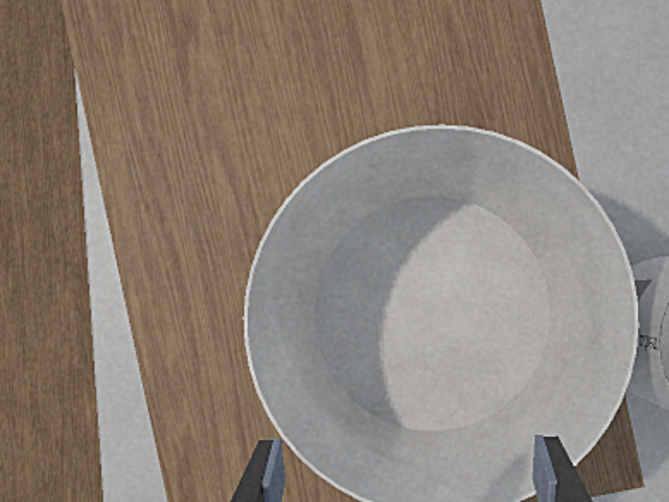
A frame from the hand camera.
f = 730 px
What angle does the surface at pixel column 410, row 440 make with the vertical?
13°.
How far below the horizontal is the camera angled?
83°.
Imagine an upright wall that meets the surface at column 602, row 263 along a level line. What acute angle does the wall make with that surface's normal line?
87°.
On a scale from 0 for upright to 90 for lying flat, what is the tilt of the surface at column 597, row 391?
2°.
